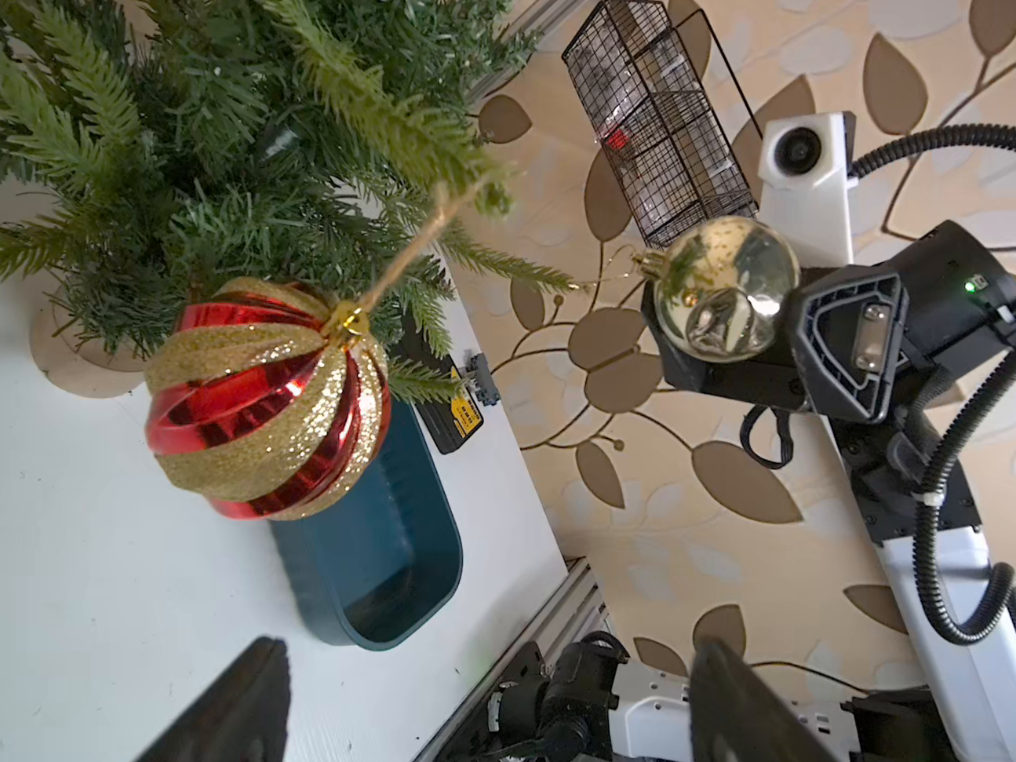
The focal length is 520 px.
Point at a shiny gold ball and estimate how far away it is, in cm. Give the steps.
Pixel: (725, 275)
Edge pixels: (689, 230), (764, 350)
Size in pixels = sqrt((764 - 689)^2 + (350 - 230)^2) = 142 px
Real size: about 5.7 cm
Depth = focal length * real size / size in pixels = 520 * 5.7 / 142 = 20.9 cm
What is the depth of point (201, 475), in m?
0.162
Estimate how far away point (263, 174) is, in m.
0.258
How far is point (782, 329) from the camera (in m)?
0.217
